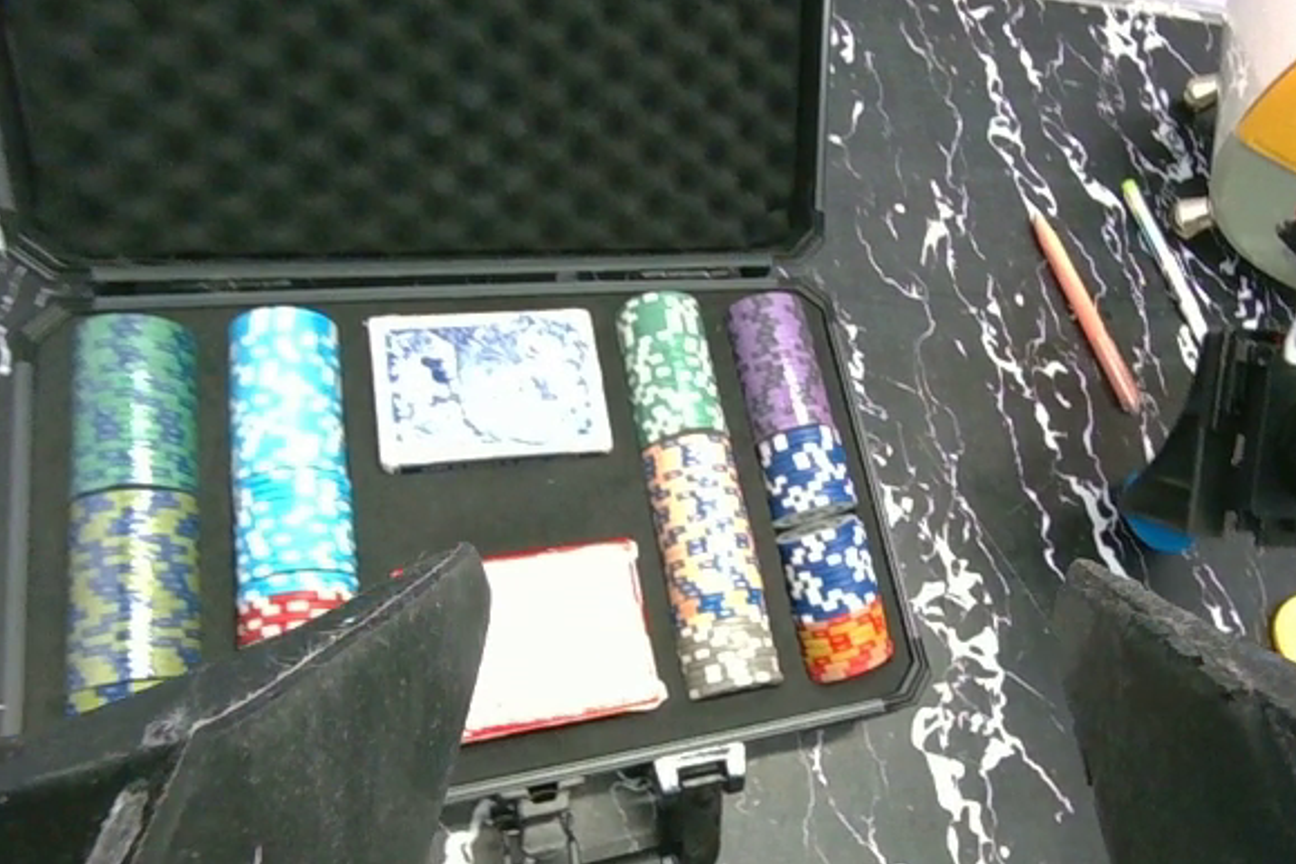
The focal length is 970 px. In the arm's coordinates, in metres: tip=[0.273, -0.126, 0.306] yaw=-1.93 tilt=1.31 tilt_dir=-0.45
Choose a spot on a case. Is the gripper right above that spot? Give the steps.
Case: pixel (359, 113)
Spot straight below the gripper: (556, 755)
Offset right in the picture ~ -0.110 m
Offset up in the picture ~ 0.249 m
Picture right, in the arm's axes = (cos(yaw), sin(yaw)) = (cos(-1.93), sin(-1.93)) = (-0.352, -0.936)
Picture up, in the arm's axes = (-sin(yaw), cos(yaw)) = (0.936, -0.352)
Move = offset right * picture right + offset up * picture up = -0.110 * (-0.352, -0.936) + 0.249 * (0.936, -0.352) = (0.272, 0.015) m
Goal = tip + move = (0.273, -0.126) + (0.272, 0.015) = (0.545, -0.111) m
Length of the move = sqrt(0.272**2 + 0.015**2) = 0.272 m
Lined up (within 0.02 m)? 0.272 >= 0.02, so no
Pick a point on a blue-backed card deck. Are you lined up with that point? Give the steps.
Blue-backed card deck: pixel (491, 381)
Spot straight below the gripper: (556, 755)
Offset right in the picture ~ -0.041 m
Offset up in the picture ~ 0.145 m
Picture right, in the arm's axes = (cos(yaw), sin(yaw)) = (cos(-1.93), sin(-1.93)) = (-0.352, -0.936)
Picture up, in the arm's axes = (-sin(yaw), cos(yaw)) = (0.936, -0.352)
Move = offset right * picture right + offset up * picture up = -0.041 * (-0.352, -0.936) + 0.145 * (0.936, -0.352) = (0.150, -0.013) m
Goal = tip + move = (0.273, -0.126) + (0.150, -0.013) = (0.423, -0.139) m
Length of the move = sqrt(0.150**2 + (-0.013)**2) = 0.151 m
Lined up (within 0.02 m)? 0.151 >= 0.02, so no
